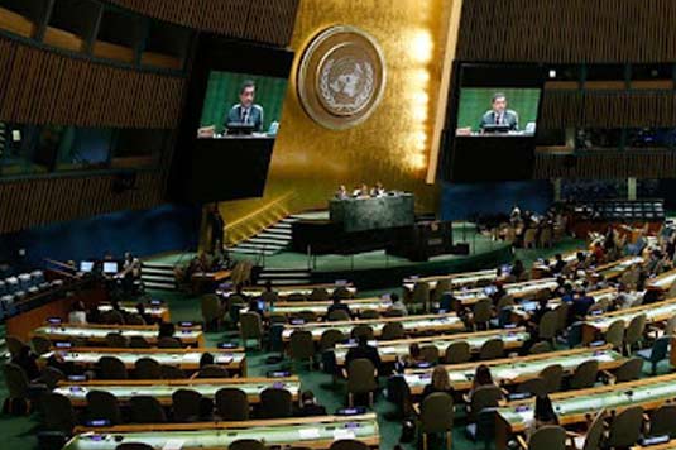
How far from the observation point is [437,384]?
9.36m

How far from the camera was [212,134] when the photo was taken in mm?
19554

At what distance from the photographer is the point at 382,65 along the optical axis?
81.7ft

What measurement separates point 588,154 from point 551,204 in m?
3.04

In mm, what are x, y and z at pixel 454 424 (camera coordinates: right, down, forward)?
(1558, 2664, 10087)

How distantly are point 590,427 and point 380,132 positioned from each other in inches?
729

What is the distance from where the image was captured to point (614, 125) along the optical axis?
27.0 metres

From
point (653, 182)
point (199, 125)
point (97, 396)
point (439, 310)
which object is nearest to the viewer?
point (97, 396)

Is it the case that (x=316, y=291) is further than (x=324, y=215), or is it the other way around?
(x=324, y=215)

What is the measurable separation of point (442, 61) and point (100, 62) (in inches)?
522

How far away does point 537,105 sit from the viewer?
25497 mm

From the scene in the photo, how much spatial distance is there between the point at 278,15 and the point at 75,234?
7.95 metres

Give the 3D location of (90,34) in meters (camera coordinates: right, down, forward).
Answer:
(-5.20, -4.01, 16.15)

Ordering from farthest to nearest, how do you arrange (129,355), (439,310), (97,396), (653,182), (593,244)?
(653,182) > (593,244) > (439,310) > (129,355) > (97,396)

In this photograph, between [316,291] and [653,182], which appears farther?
[653,182]

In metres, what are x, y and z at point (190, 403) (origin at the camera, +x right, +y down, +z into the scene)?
(-1.71, 2.08, 8.94)

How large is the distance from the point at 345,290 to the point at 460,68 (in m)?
11.3

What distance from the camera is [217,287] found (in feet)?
56.4

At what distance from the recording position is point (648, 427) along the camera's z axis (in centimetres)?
813

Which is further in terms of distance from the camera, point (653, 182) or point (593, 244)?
point (653, 182)

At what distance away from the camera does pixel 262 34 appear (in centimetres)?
2028

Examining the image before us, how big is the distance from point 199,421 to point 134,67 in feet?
36.6

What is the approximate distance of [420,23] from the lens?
25585 millimetres
